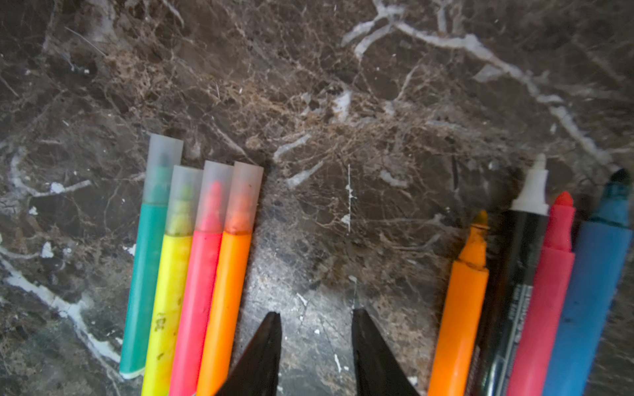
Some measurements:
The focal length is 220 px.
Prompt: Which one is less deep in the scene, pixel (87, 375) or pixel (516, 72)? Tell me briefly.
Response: Pixel (516, 72) sits closer.

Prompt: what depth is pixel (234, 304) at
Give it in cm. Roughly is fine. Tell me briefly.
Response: 12 centimeters or so.

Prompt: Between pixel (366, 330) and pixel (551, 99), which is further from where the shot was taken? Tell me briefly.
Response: Pixel (551, 99) is deeper.

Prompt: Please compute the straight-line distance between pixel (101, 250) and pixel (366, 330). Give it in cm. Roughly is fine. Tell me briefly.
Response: Best guess: 16 centimeters.

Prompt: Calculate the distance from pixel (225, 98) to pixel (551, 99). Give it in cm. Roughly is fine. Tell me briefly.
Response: Around 17 centimeters, point to point.

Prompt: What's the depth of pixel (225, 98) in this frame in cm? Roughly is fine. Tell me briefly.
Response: Roughly 13 centimeters.

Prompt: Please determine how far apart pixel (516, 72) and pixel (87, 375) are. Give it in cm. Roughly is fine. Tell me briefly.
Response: 31 centimeters or so.

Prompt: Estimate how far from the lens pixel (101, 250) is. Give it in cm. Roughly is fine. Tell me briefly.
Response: It's 14 centimeters away.

